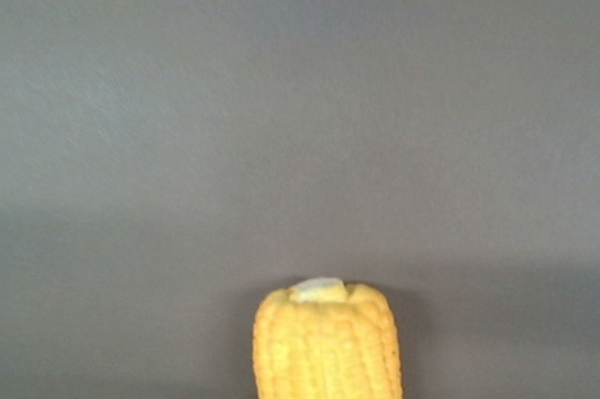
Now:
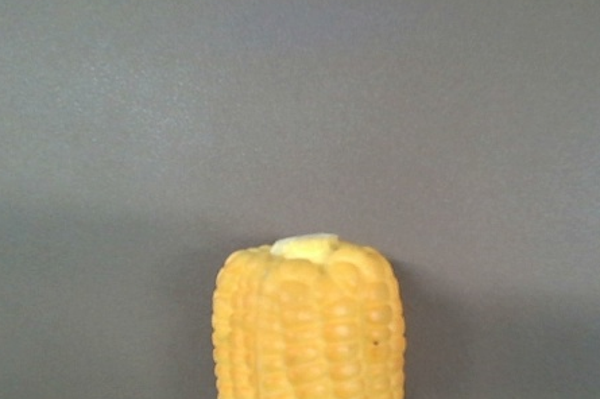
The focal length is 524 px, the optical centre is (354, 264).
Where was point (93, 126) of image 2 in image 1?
[127, 207]
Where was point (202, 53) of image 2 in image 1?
[209, 144]
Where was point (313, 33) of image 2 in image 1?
[295, 122]
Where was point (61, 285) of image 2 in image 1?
[113, 332]
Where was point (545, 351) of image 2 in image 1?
[495, 353]
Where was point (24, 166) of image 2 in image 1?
[75, 242]
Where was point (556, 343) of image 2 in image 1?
[503, 347]
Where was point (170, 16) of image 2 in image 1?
[181, 117]
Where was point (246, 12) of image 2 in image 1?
[240, 110]
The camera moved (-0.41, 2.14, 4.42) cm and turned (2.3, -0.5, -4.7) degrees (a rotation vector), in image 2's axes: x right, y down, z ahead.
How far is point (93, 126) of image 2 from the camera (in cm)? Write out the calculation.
Match in image 1: (127, 207)
Lens distortion: small
With the camera's turn undone = (127, 207) rotated by (-2.3, 0.5, 4.7) degrees = (138, 210)
Parallax in y = 210 - 126 = 84 px
Pixels from centre = 210 - 264 = -54 px
Depth = (focal length * move down - pixels from centre * move ahead) / parallax = (524 * 2.14 - (-54) * 4.42) / 84 = (1121.36 - (-238.68)) / 84 = 1360.04 / 84 = 16.2 cm
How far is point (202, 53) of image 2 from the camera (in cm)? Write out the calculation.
Match in image 1: (209, 144)
Lens distortion: small
With the camera's turn undone = (209, 144) rotated by (-2.3, 0.5, 4.7) degrees = (224, 155)
Parallax in y = 155 - 53 = 102 px
Pixels from centre = 155 - 264 = -109 px
Depth = (focal length * move down - pixels from centre * move ahead) / parallax = (524 * 2.14 - (-109) * 4.42) / 102 = (1121.36 - (-481.78)) / 102 = 1603.14 / 102 = 15.7 cm
